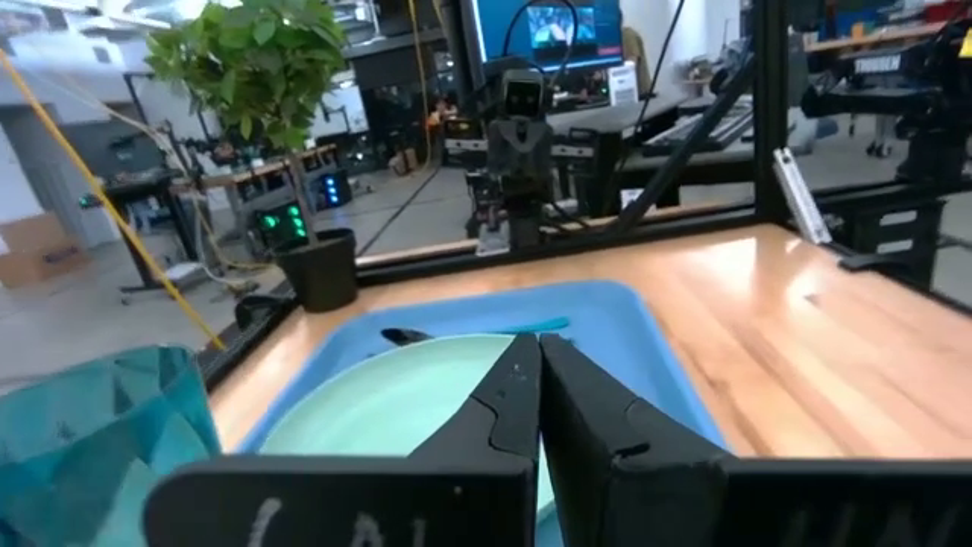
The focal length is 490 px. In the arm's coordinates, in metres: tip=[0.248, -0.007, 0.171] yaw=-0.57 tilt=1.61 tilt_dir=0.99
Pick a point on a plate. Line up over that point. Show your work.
Plate: pixel (372, 412)
Going straight down, the gripper lands: below the picture
Gap right in the picture ≈ -0.147 m
Gap up in the picture ≈ 0.269 m
Picture right, in the arm's axes = (cos(yaw), sin(yaw)) = (cos(-0.57), sin(-0.57)) = (0.842, -0.540)
Picture up, in the arm's axes = (-sin(yaw), cos(yaw)) = (0.540, 0.842)
Move = gap right · picture right + gap up · picture up = -0.147 · (0.842, -0.540) + 0.269 · (0.540, 0.842) = (0.021, 0.306) m
Goal = tip + move = (0.248, -0.007) + (0.021, 0.306) = (0.269, 0.299) m
Distance to move = √(0.021² + 0.306²) = 0.307 m
Lined up to begin with (within 0.02 m)? 0.307 ≥ 0.02, so no
